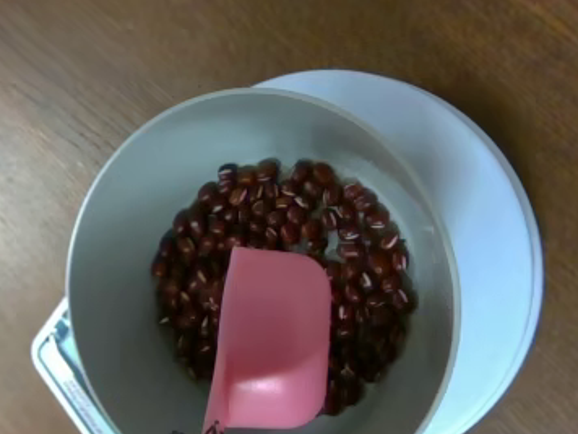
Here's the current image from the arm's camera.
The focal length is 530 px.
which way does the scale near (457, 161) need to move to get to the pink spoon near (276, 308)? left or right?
left
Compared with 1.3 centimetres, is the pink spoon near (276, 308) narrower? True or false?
false
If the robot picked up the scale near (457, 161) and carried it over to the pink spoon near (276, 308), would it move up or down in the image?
down
